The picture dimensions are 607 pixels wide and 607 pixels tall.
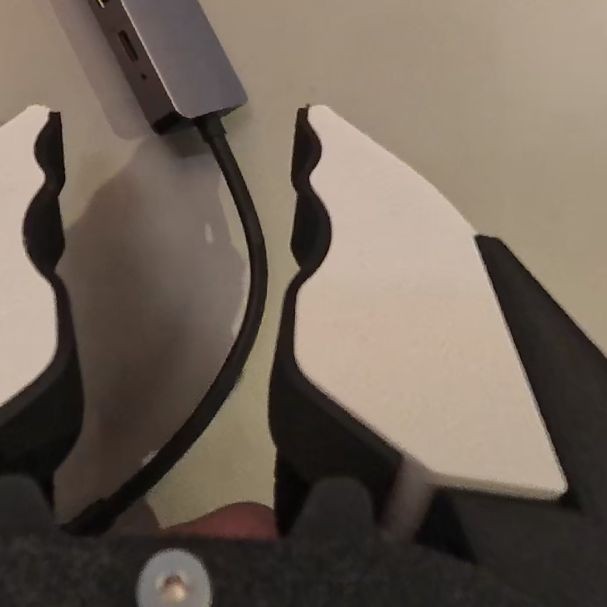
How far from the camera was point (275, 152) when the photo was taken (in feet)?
0.582

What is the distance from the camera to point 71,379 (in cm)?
7.3

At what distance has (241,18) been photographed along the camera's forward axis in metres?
0.173

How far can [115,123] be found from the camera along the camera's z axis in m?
0.159

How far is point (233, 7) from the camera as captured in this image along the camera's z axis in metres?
0.172

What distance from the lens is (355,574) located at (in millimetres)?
58

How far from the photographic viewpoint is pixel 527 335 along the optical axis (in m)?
0.085

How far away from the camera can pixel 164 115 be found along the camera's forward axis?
0.142 m

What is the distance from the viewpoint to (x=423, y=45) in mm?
196

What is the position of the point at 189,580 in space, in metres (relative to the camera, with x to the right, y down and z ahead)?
(-0.010, 0.022, 0.057)
